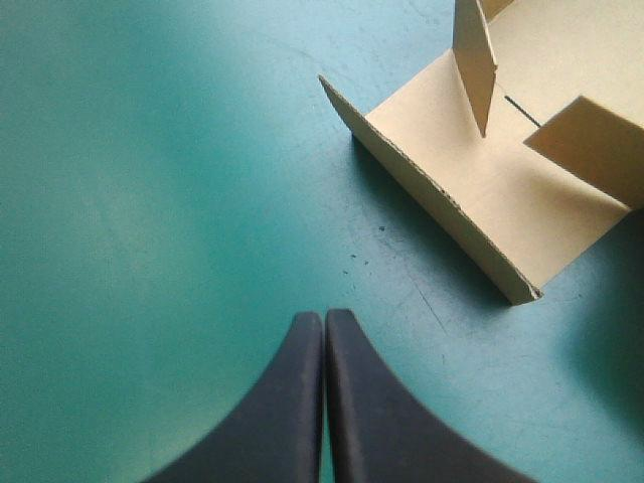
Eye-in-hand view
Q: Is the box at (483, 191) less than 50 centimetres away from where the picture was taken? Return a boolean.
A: true
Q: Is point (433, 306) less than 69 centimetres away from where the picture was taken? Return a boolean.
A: true
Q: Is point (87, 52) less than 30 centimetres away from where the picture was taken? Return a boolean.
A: false
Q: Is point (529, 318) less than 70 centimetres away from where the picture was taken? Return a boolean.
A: true
